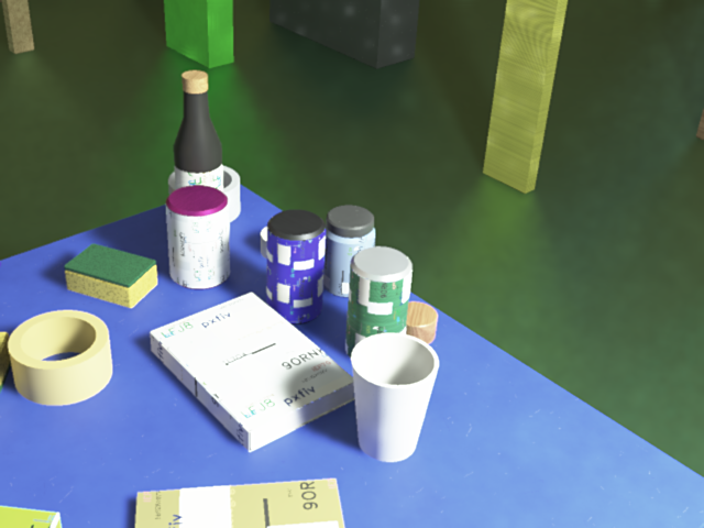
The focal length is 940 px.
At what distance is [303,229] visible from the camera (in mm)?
1044

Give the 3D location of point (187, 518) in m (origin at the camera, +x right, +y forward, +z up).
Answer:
(-0.145, 0.830, -0.225)

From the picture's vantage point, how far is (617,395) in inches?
77.07

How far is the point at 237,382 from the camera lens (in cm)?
96.6

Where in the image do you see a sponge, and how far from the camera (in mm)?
(111, 275), 1102 mm

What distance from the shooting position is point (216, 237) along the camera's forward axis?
1.114 meters

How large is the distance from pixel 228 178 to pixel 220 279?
0.700 feet

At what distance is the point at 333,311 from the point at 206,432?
249 mm

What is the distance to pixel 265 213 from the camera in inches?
51.68

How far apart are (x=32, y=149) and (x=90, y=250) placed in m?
1.773

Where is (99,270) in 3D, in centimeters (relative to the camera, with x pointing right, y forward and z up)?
(-29.9, 111.0, -0.7)

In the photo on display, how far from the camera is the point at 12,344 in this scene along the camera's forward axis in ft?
3.163

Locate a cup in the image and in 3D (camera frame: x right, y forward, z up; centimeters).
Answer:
[391,405], at (3.6, 86.6, -13.0)

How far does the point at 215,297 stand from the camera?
3.728 ft

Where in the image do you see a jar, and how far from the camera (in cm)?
(343, 243), 110.1 cm

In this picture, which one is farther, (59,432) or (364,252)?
(364,252)

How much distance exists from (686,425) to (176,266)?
3.963 feet

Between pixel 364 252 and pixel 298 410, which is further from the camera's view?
pixel 364 252

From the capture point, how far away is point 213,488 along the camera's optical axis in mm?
861

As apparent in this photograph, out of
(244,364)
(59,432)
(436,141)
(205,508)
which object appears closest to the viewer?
(205,508)
